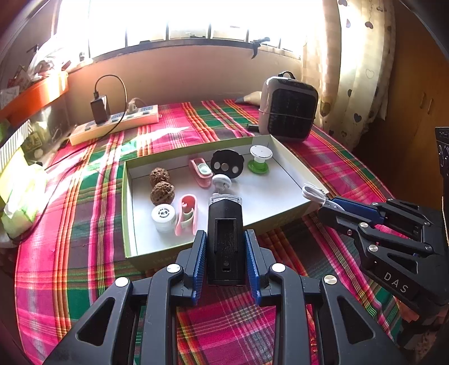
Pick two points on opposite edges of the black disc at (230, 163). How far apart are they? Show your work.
True span ≈ 4.7 cm
Opposite edges: (211, 159), (243, 167)
Span in pixels = sqrt((243 - 211)^2 + (167 - 159)^2) = 33 px
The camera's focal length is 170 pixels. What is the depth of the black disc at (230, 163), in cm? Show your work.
Depth = focal length * true span / span in pixels = 170 * 4.7 / 33 = 24.2 cm
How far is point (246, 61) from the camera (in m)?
0.49
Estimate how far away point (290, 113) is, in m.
0.29
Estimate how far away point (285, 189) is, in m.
0.24
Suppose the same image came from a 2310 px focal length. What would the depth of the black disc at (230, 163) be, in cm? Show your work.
Depth = focal length * true span / span in pixels = 2310 * 4.7 / 33 = 329.0 cm
